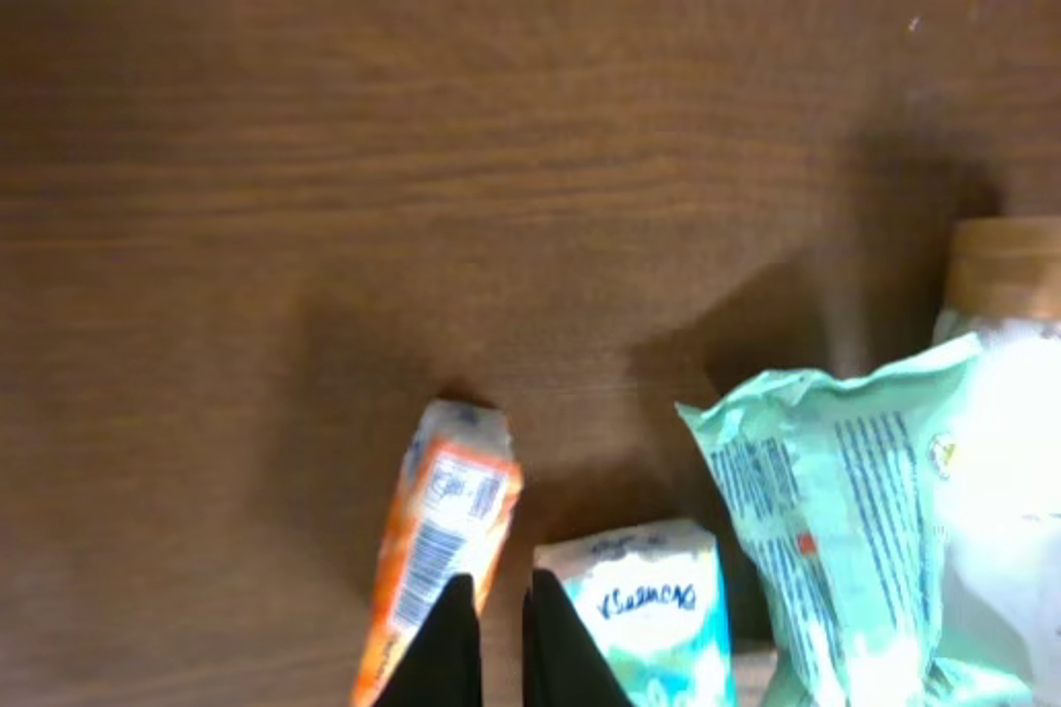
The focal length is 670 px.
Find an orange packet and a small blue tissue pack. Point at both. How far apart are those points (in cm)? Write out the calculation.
Orange packet: pixel (438, 553), depth: about 15.8 cm
Small blue tissue pack: pixel (640, 629), depth: about 19.3 cm
Gap across the image: about 6.3 cm
Depth gap = 19.3 - 15.8 = 3.5 cm
Straight-line distance = sqrt(gap across the image^2 + depth gap^2) = sqrt(6.3^2 + 3.5^2) = 7.2 cm
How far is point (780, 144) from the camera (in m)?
0.213
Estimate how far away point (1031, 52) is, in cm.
21.6
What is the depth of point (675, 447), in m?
0.220
